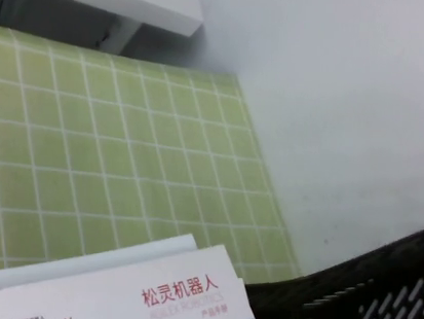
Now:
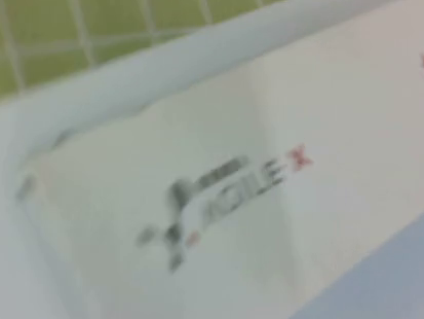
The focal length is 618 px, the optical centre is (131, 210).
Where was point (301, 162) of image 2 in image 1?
out of view
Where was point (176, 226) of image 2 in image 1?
out of view
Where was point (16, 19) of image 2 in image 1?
out of view
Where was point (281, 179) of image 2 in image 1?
out of view
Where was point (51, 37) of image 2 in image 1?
out of view
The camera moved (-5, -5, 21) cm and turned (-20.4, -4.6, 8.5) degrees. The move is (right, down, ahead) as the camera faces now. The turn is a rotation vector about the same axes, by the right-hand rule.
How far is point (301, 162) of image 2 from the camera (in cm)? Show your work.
Same point in image 1: out of view, so can't triangulate
Depth ≈ 15.9 cm
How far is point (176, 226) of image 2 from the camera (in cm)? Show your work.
Same point in image 1: out of view, so can't triangulate
Depth ≈ 14.0 cm
